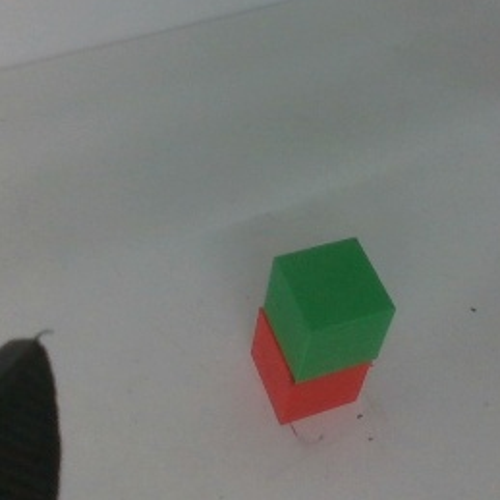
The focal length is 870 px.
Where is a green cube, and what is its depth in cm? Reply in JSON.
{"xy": [329, 307], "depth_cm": 45.1}
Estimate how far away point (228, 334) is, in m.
0.553
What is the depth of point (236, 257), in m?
0.600
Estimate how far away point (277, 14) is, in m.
0.798
